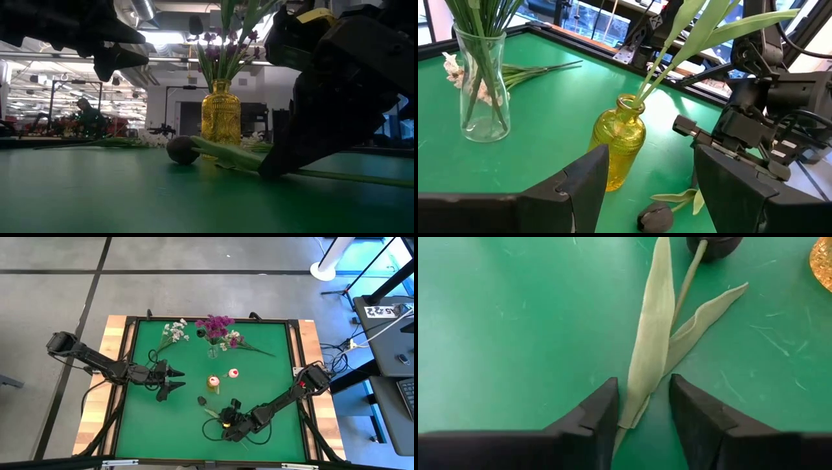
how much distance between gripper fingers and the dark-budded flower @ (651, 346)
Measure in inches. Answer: About 1.0in.
